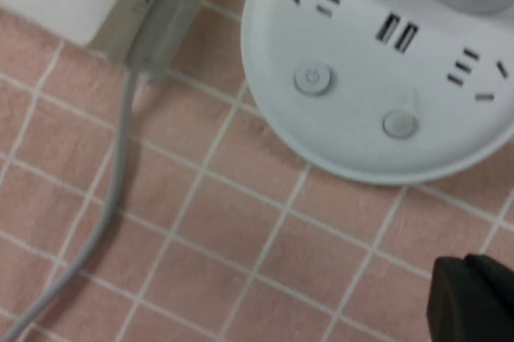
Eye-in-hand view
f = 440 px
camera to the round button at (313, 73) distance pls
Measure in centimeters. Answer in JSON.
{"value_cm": 18.4}
